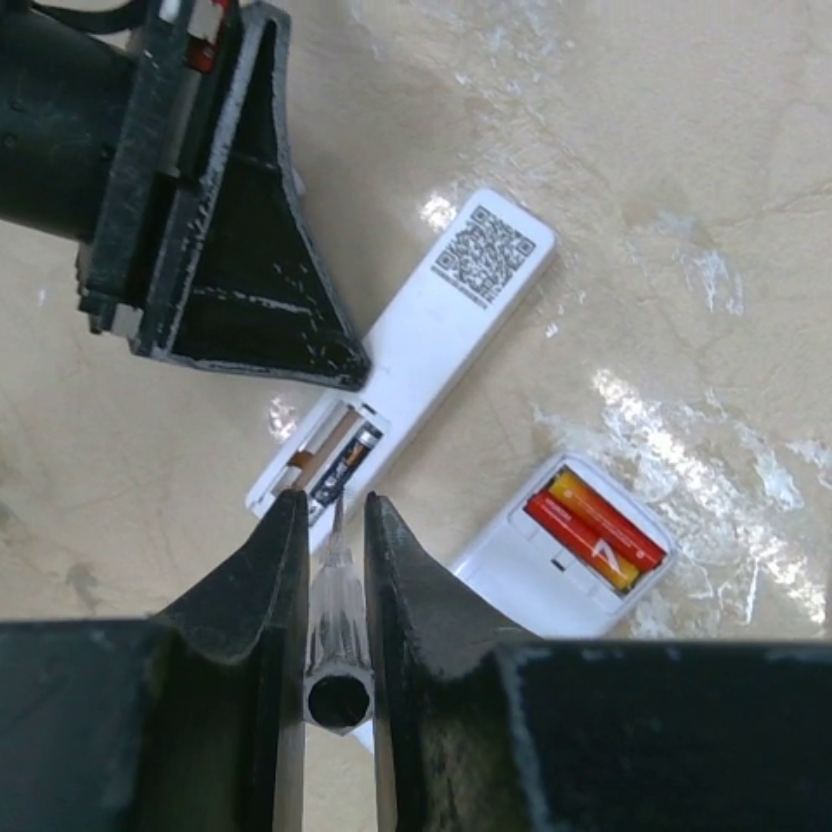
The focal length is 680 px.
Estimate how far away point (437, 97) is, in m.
0.266
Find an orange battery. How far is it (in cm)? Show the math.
Location: (559, 520)
Edge pixels: (530, 499), (633, 583)
Span in pixels = √((633 - 530)² + (583 - 499)²) = 133 px
Physical span ≈ 4.4 cm
Distance = focal length × physical span / span in pixels = 680 × 4.4 / 133 = 22.5 cm
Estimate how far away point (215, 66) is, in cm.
18.1
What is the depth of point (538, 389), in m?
0.253
